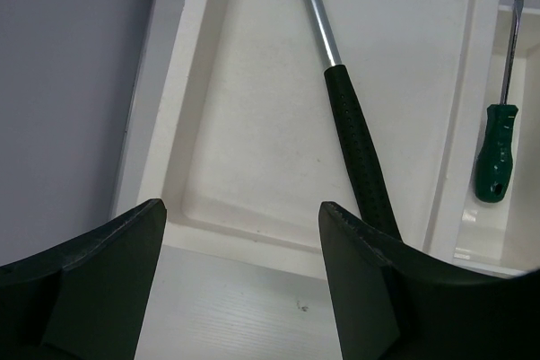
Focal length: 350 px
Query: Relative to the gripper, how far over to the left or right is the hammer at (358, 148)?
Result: Right 7.1 centimetres
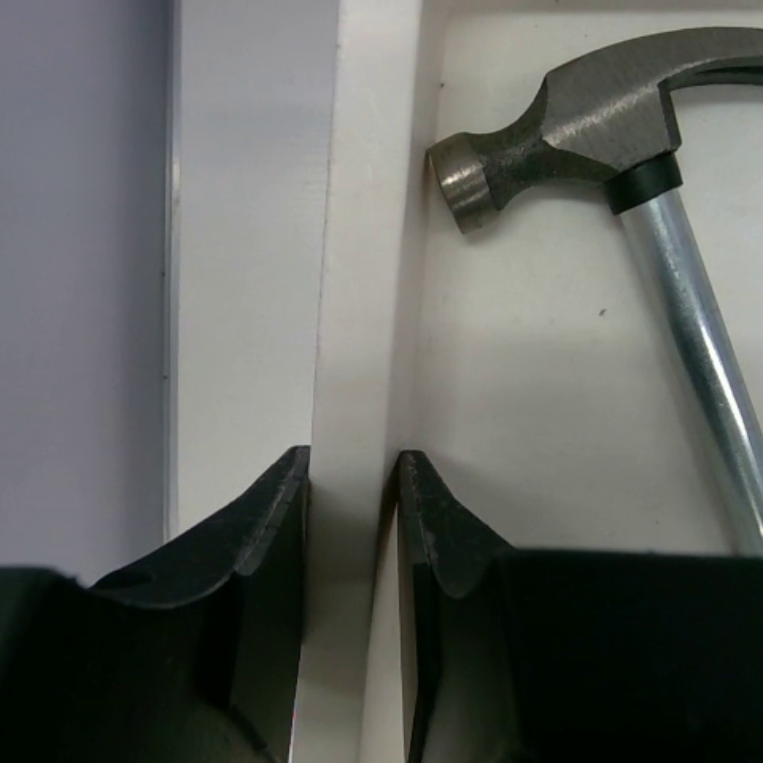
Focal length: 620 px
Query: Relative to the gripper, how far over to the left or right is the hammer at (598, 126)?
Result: Right 4.8 centimetres
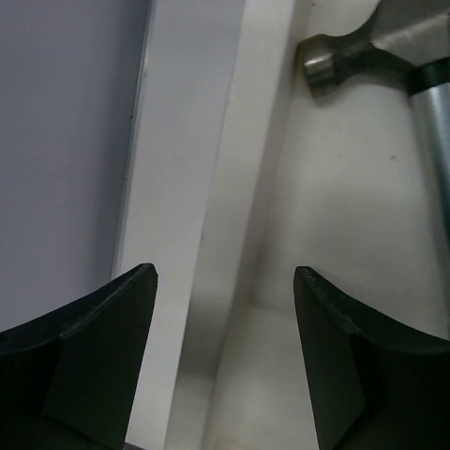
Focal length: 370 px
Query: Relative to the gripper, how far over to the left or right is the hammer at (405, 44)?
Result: Right 5.8 centimetres
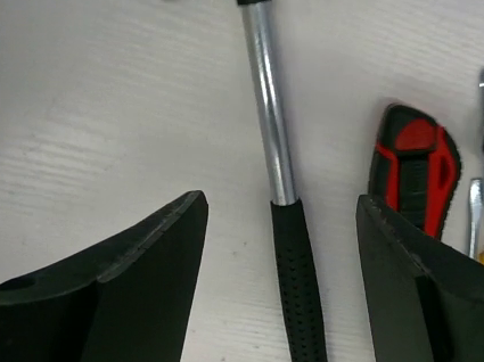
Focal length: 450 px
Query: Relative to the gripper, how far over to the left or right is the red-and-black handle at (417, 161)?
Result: Right 5.7 centimetres
